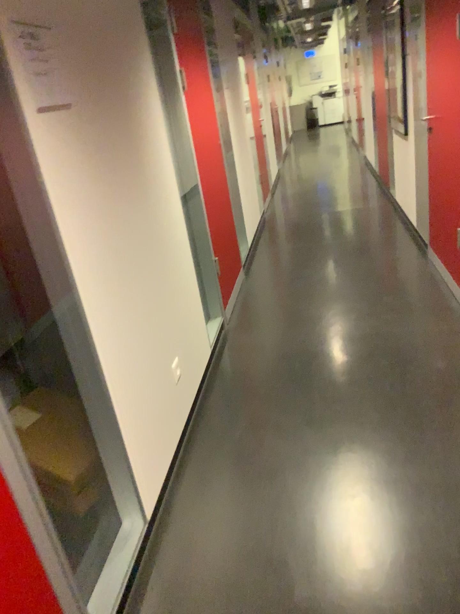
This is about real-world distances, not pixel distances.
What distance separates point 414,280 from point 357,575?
244cm

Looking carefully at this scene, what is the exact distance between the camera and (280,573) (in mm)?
1645

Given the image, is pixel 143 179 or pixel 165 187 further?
pixel 165 187

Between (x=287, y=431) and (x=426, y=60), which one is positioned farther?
(x=426, y=60)

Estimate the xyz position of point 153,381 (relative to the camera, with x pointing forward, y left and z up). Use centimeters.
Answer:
(204, 30, -32)

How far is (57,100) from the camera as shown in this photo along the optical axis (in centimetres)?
148

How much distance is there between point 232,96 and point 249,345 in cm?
269

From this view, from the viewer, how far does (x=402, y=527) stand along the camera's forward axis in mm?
1729

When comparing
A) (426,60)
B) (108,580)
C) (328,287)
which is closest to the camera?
(108,580)

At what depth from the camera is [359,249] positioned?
4426 mm

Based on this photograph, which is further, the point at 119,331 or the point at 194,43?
the point at 194,43

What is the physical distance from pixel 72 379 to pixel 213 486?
0.72m

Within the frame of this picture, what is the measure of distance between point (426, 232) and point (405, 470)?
7.90ft

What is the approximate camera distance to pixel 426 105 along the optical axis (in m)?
3.44

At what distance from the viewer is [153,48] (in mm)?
2678

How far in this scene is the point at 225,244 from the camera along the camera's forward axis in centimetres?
383

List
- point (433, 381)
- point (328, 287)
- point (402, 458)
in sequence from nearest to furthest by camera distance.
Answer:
point (402, 458)
point (433, 381)
point (328, 287)

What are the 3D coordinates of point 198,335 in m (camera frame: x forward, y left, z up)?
(2.87, 0.17, -0.20)

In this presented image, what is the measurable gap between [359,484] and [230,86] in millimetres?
3826

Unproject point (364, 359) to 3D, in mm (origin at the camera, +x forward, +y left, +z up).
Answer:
(2754, -732, -321)

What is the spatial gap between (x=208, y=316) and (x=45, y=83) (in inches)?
78.2

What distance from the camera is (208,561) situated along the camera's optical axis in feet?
5.68

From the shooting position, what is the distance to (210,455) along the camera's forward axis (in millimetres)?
2236
